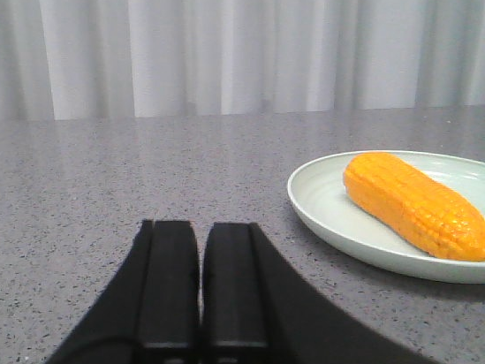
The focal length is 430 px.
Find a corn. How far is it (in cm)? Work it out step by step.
Position in the image: (430, 216)
Edges: (402, 236), (434, 181)
Apparent size = √((434 − 402)² + (236 − 181)²) = 64 px
Real size ≈ 4.5 cm
Depth = focal length × real size / apparent size = 430 × 4.5 / 64 = 30.2 cm
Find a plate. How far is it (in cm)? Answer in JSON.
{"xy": [321, 202], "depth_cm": 36.9}
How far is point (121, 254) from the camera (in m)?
0.32
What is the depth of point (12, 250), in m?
0.33
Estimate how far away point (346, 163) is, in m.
0.42
